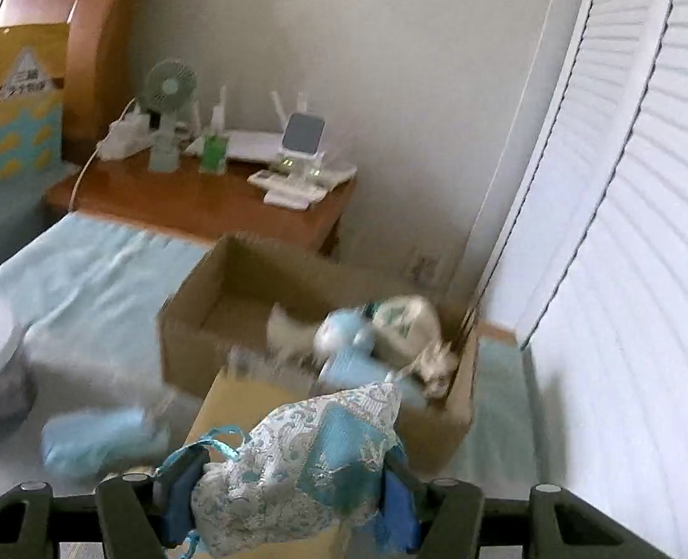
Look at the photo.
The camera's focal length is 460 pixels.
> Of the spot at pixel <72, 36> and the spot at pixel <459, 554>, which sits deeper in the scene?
The spot at pixel <72, 36> sits farther back.
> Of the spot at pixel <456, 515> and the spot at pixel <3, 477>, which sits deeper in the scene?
The spot at pixel <3, 477> sits farther back.
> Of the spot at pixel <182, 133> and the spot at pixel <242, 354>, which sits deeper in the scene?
The spot at pixel <182, 133> sits farther back.
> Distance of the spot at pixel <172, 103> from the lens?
770 mm, roughly.
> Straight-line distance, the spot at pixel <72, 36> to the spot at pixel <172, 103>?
289 mm or so.
